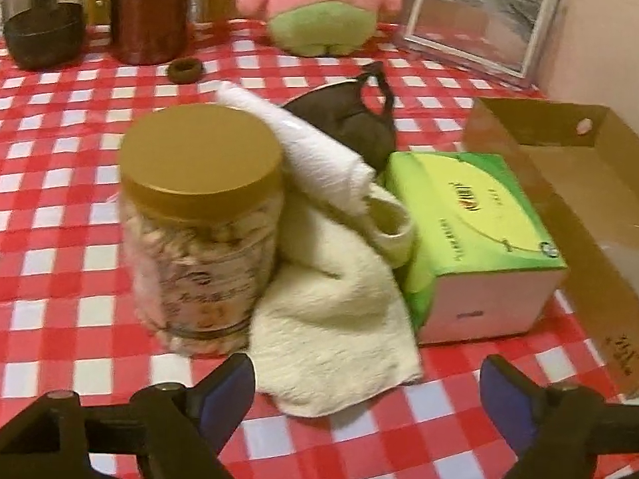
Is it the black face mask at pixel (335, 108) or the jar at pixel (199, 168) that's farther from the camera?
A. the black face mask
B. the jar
A

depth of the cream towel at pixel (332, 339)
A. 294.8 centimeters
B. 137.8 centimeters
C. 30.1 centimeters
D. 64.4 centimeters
C

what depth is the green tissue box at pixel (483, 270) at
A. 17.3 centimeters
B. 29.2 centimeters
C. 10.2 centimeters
B

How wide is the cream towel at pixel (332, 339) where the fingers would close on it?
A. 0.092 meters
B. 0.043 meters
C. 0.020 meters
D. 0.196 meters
A

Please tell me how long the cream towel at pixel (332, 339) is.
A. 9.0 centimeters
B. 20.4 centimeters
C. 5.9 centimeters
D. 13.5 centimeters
D

